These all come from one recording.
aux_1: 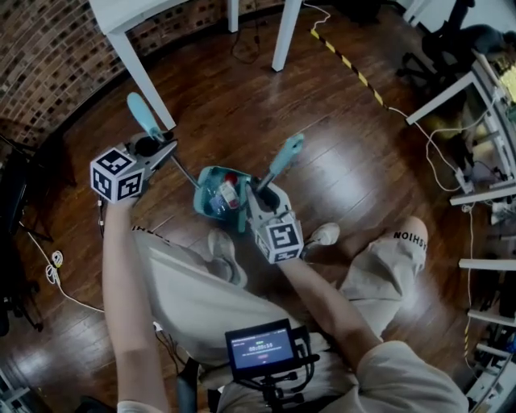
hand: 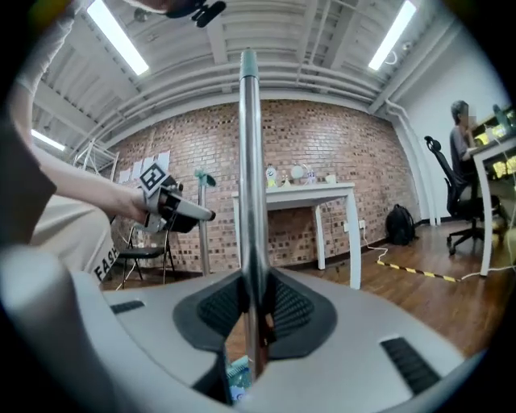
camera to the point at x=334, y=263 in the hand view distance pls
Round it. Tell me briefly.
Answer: I'd estimate 118 centimetres.
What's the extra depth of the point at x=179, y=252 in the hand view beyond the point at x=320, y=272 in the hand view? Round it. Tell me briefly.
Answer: Just about 20 centimetres.
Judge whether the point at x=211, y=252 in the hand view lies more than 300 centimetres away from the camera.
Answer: No
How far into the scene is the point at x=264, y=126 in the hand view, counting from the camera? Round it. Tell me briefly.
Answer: I'd say 148 centimetres.
